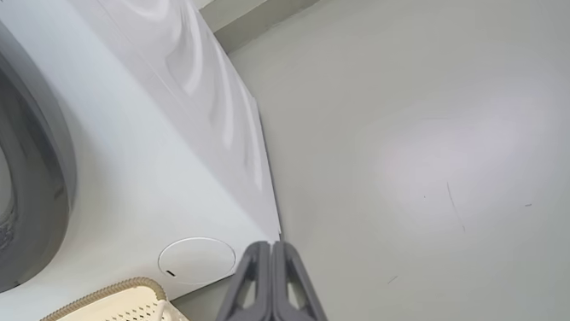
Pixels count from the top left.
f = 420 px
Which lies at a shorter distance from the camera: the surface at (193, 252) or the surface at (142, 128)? surface at (142, 128)
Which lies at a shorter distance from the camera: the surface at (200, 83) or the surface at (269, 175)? surface at (200, 83)
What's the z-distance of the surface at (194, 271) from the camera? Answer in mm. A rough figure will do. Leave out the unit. 566
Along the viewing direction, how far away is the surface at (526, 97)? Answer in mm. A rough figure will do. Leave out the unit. 578
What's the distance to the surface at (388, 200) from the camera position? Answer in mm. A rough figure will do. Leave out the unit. 566
